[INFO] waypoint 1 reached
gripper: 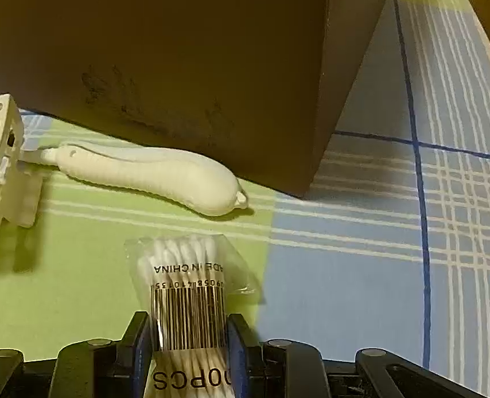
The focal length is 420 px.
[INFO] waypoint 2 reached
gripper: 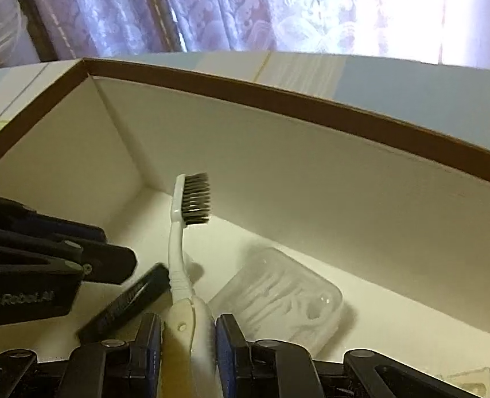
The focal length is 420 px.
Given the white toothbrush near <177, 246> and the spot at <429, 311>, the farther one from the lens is the spot at <429, 311>.
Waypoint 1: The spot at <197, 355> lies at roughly 12.4 cm from the camera.
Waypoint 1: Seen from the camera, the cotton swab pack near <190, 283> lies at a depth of 13.3 cm.
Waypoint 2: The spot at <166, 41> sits 136.5 cm from the camera.
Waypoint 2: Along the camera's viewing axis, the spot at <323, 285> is 22.5 cm out.
